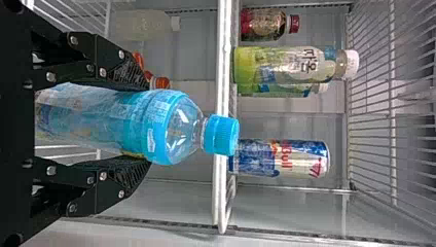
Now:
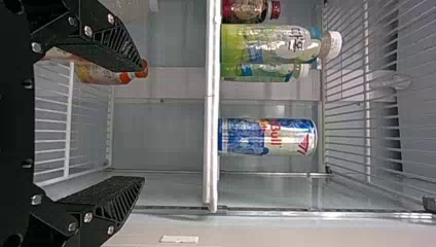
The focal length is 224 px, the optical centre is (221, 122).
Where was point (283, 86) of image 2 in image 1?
[303, 100]
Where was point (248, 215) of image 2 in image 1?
[257, 237]
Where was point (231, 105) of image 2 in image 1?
[251, 117]
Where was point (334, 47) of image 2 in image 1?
[351, 67]
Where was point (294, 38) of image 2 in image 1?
[307, 60]
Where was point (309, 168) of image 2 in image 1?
[332, 183]
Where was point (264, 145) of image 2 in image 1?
[275, 167]
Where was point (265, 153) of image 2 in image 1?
[276, 175]
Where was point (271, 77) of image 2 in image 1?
[289, 93]
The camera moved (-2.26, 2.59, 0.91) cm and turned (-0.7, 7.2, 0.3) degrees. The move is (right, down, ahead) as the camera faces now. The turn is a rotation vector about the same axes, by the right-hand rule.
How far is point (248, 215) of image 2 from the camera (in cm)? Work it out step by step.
Match in image 1: (257, 237)
Lens distortion: small
With the camera's turn undone = (257, 237) rotated by (0.7, -7.2, -0.3) degrees = (229, 232)
Parallax in x = 229 - 248 = -19 px
Pixels from centre = 229 - 221 = 8 px
Depth = (focal length × move right - pixels from centre × move ahead) / parallax = (224 × (-2.26) - 8 × 0.91) / (-19) = (-506.24 - 7.28) / (-19) = -513.52 / (-19) = 27.0 cm
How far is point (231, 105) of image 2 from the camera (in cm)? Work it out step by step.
Match in image 1: (251, 117)
Lens distortion: small
With the camera's turn undone = (251, 117) rotated by (0.7, -7.2, -0.3) degrees = (223, 114)
Parallax in y = 114 - 105 = 9 px, too small to triangulate
Depth by eye ≈ 60.1 cm
